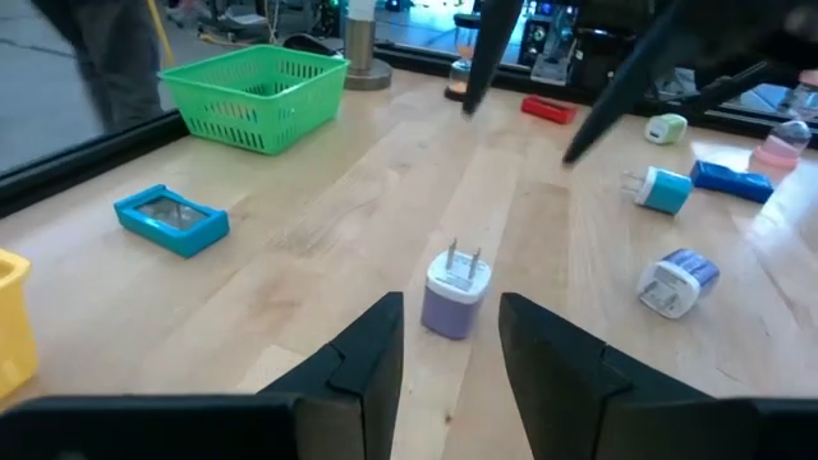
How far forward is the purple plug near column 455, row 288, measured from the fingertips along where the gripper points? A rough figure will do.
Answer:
8 cm
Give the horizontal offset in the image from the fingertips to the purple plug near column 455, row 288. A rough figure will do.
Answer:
1 cm to the right
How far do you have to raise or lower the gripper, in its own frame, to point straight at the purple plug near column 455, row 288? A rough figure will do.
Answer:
4 cm down
